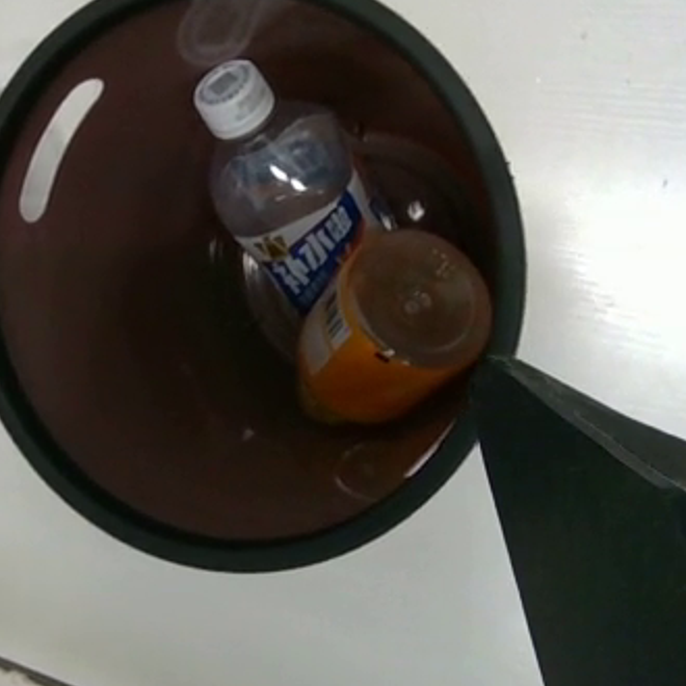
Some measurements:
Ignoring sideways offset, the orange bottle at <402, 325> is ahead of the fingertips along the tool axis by 10 centimeters.
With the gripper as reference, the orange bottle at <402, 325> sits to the right.
